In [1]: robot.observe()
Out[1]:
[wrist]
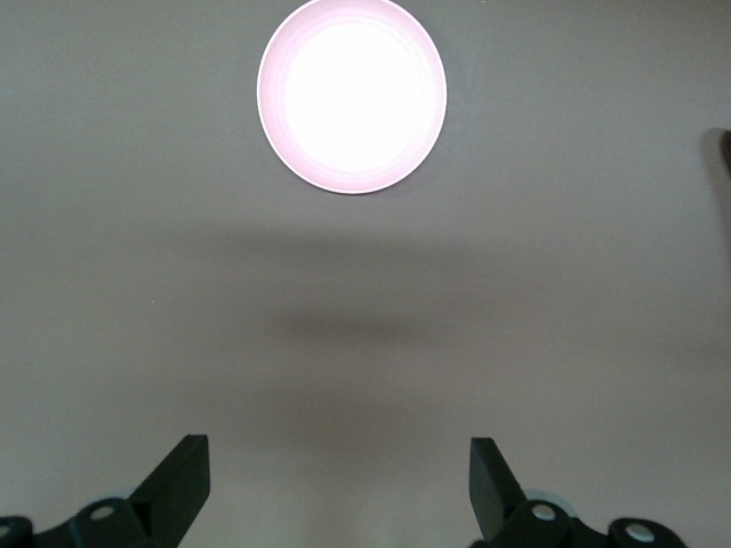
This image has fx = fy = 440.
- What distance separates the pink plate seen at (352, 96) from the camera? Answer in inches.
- approx. 18.8 inches
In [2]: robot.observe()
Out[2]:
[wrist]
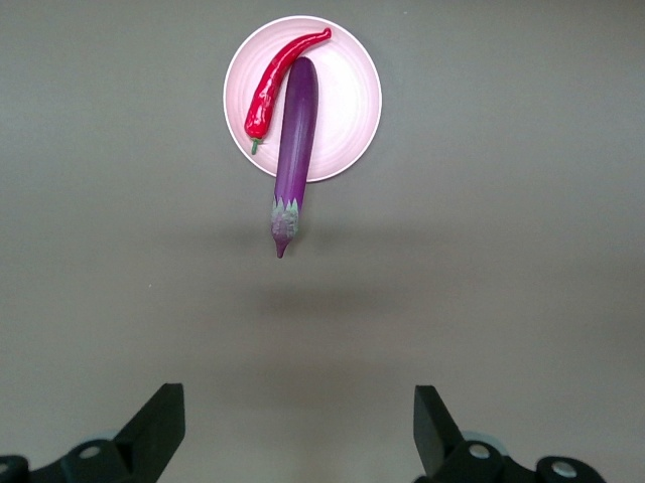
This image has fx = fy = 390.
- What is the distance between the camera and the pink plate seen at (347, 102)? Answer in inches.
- approx. 19.9 inches
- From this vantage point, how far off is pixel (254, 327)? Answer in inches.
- approx. 22.4 inches
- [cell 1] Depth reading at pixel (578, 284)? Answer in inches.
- approx. 21.0 inches
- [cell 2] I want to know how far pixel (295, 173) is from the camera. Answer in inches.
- approx. 18.5 inches
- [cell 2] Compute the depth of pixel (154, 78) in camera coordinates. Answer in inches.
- approx. 19.8 inches
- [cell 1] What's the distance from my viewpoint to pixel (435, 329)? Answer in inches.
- approx. 21.4 inches
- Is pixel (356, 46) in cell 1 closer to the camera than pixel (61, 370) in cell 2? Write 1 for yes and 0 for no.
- 1
